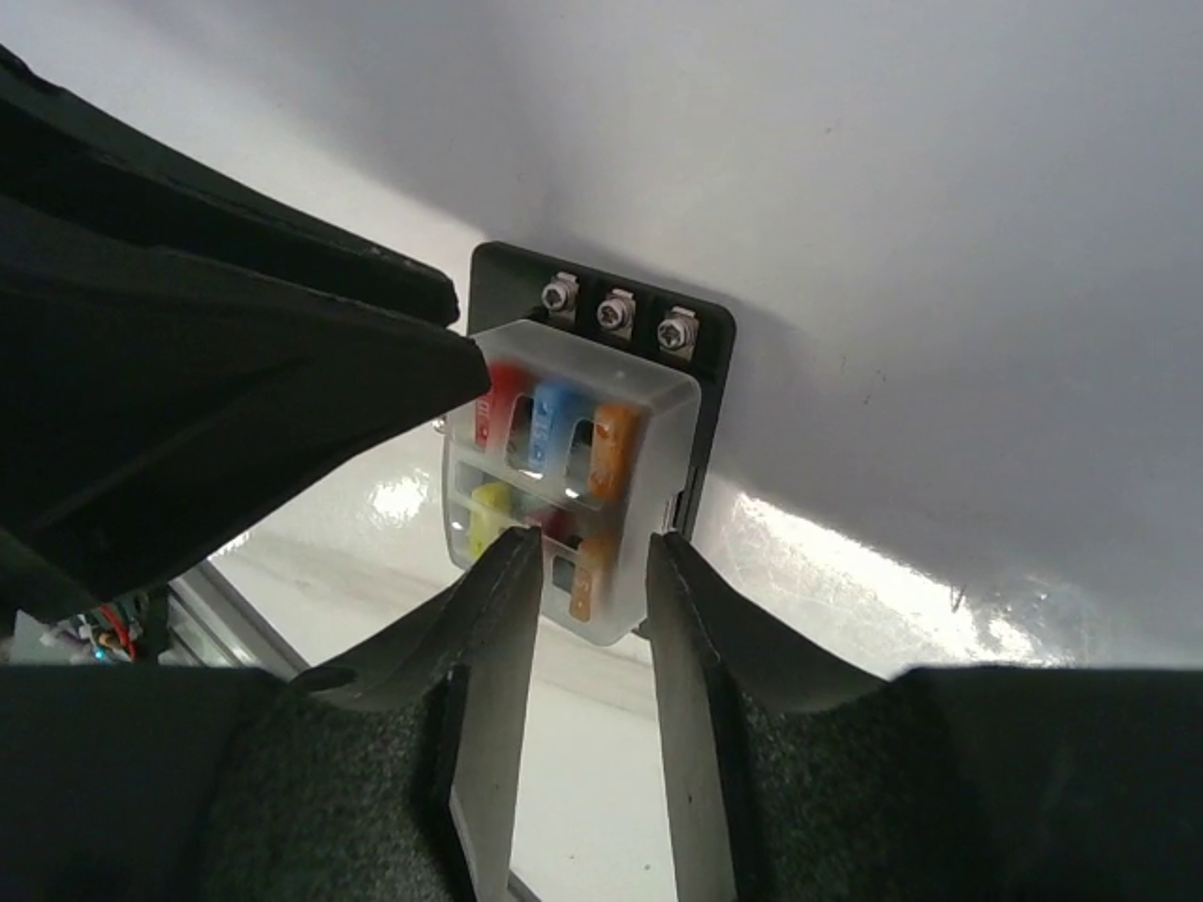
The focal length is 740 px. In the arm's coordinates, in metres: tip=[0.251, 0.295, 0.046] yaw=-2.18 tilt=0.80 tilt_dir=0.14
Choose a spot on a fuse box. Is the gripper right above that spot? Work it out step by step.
Fuse box: pixel (574, 450)
Where the gripper would land: (591, 537)
Offset right in the picture ≈ -0.004 m
Offset up in the picture ≈ 0.018 m
Picture right, in the arm's axes = (cos(yaw), sin(yaw)) = (cos(-2.18), sin(-2.18)) = (-0.572, -0.820)
Picture up, in the arm's axes = (-sin(yaw), cos(yaw)) = (0.820, -0.572)
Move = offset right × picture right + offset up × picture up = -0.004 × (-0.572, -0.820) + 0.018 × (0.820, -0.572) = (0.017, -0.007) m
New position = tip + move = (0.251, 0.295) + (0.017, -0.007) = (0.268, 0.288) m
Distance to move = √(0.017² + (-0.007)²) = 0.018 m
Lined up (within 0.02 m)? 0.018 < 0.02, so yes
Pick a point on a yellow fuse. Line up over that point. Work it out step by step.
Yellow fuse: pixel (491, 493)
Where the gripper would land: (591, 537)
Offset right in the picture ≈ -0.026 m
Offset up in the picture ≈ 0.005 m
Picture right, in the arm's axes = (cos(yaw), sin(yaw)) = (cos(-2.18), sin(-2.18)) = (-0.572, -0.820)
Picture up, in the arm's axes = (-sin(yaw), cos(yaw)) = (0.820, -0.572)
Move = offset right × picture right + offset up × picture up = -0.026 × (-0.572, -0.820) + 0.005 × (0.820, -0.572) = (0.019, 0.018) m
New position = tip + move = (0.251, 0.295) + (0.019, 0.018) = (0.270, 0.313) m
Distance to move = √(0.019² + 0.018²) = 0.026 m
Lined up before moving (within 0.02 m)? 0.026 ≥ 0.02, so no
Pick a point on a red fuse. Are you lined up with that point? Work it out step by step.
Red fuse: pixel (512, 380)
Where the gripper would land: (591, 537)
Offset right in the picture ≈ -0.020 m
Offset up in the picture ≈ 0.030 m
Picture right, in the arm's axes = (cos(yaw), sin(yaw)) = (cos(-2.18), sin(-2.18)) = (-0.572, -0.820)
Picture up, in the arm's axes = (-sin(yaw), cos(yaw)) = (0.820, -0.572)
Move = offset right × picture right + offset up × picture up = -0.020 × (-0.572, -0.820) + 0.030 × (0.820, -0.572) = (0.036, -0.001) m
New position = tip + move = (0.251, 0.295) + (0.036, -0.001) = (0.287, 0.294) m
Distance to move = √(0.036² + (-0.001)²) = 0.036 m
Lined up (within 0.02 m)? 0.036 ≥ 0.02, so no
